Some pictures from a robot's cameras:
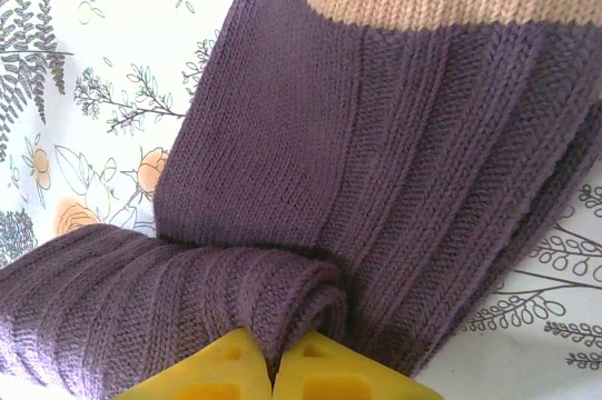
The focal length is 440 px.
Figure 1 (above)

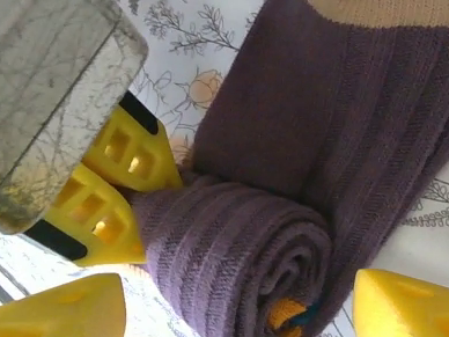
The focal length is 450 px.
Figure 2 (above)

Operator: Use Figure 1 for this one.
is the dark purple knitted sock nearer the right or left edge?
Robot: left
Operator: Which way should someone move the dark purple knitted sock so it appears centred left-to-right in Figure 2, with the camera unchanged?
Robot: left
